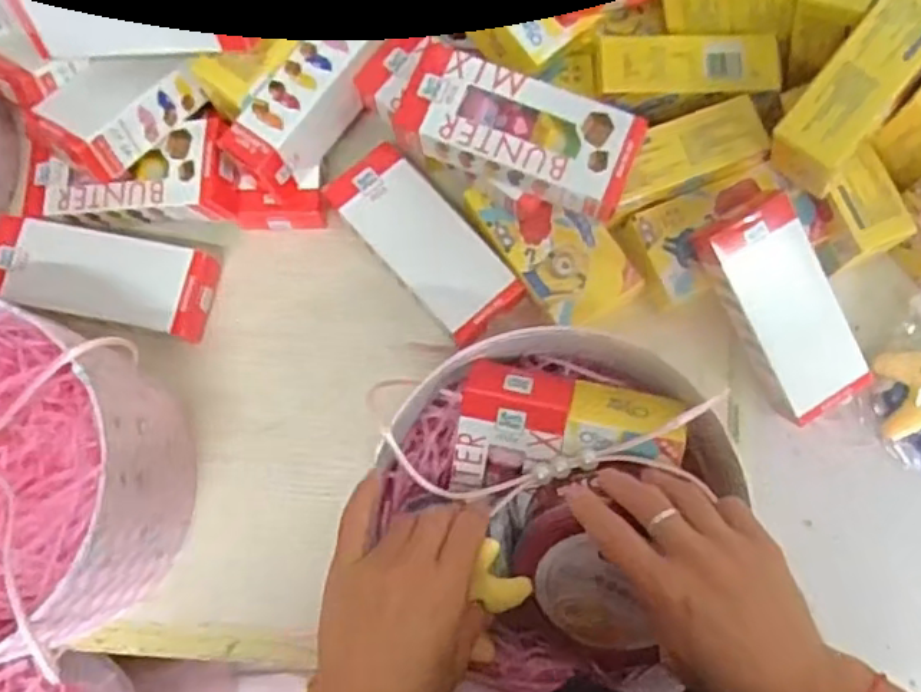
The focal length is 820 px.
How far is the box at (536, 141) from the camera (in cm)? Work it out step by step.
Edges: (403, 88), (629, 172)
Real span ~ 16.2 cm
Span in the image = sqrt((629 - 403)**2 + (172 - 88)**2) = 241 px
Distance = focal length * real span / span in the image = 820 * 16.2 / 241 = 55.1 cm
